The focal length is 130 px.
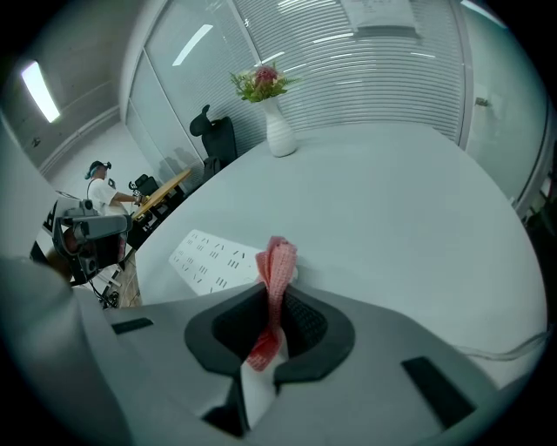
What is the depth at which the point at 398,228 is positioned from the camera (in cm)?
13.6

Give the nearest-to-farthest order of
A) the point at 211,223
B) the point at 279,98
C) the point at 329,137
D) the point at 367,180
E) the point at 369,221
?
the point at 369,221 < the point at 367,180 < the point at 211,223 < the point at 329,137 < the point at 279,98

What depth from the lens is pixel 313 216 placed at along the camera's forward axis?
0.203 metres

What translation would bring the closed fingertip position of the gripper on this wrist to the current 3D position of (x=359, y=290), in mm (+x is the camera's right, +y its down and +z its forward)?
(92, 19, 4)

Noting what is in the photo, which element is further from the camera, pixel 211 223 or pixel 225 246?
pixel 211 223

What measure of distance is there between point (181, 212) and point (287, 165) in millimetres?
419

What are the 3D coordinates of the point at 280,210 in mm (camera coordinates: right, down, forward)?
(10, -17, 241)

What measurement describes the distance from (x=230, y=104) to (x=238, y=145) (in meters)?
0.350

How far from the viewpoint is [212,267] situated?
15.9 cm

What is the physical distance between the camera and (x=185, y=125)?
43.49 inches

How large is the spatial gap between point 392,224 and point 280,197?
20.3cm

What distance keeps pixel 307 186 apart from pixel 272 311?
235 millimetres

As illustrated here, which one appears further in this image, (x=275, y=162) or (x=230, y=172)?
(x=230, y=172)

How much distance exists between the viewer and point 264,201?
0.281 meters

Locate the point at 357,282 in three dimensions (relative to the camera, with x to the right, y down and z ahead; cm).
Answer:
(8.5, 6.6, 11.7)

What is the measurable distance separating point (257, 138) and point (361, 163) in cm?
90.9

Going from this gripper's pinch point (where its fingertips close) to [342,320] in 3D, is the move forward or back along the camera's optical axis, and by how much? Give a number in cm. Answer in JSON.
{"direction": "back", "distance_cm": 5.8}

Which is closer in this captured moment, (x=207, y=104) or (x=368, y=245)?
(x=368, y=245)

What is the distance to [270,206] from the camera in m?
0.262

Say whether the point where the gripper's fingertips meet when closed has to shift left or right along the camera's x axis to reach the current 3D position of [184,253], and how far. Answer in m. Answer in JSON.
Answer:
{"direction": "left", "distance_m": 0.155}

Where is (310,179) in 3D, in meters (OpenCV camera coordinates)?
(0.078, -0.090, 0.284)

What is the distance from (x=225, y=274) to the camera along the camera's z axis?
0.146 metres

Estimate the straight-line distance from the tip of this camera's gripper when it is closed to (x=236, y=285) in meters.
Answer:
0.048

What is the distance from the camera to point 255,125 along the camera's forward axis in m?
0.860

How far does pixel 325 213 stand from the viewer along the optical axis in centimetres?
19.9

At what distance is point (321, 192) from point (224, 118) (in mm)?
952

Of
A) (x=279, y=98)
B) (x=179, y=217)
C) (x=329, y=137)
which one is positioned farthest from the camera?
(x=279, y=98)
